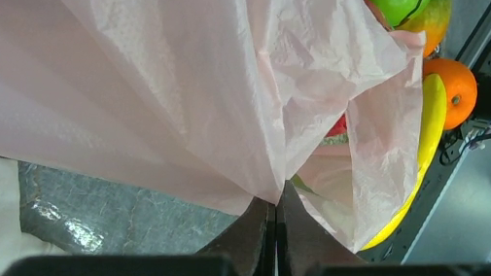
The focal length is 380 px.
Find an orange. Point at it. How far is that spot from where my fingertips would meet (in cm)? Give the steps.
Where the fingertips would meet: at (276, 188), depth ≈ 14.9 cm
Orange: at (457, 78), depth ≈ 38.0 cm
Forward = object depth − fingertip depth = 38.0 − 14.9 = 23.1 cm
Right of the fingertips ≈ 17.9 cm
Down from the fingertips ≈ -8.1 cm
Total distance = √(forward² + right² + down²) = √(23.1² + 17.9² + (-8.1)²) = 30.3 cm
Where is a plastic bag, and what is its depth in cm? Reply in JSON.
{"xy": [176, 51], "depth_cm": 13.5}
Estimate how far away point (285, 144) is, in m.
0.135
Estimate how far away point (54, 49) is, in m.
0.158
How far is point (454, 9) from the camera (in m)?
0.473
